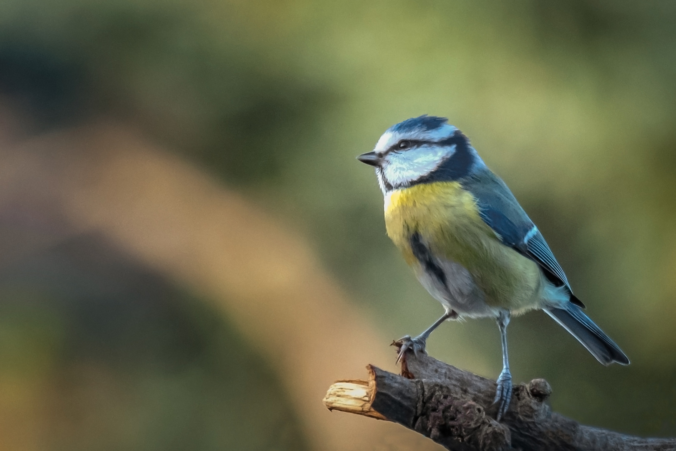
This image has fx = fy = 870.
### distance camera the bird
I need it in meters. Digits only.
0.271

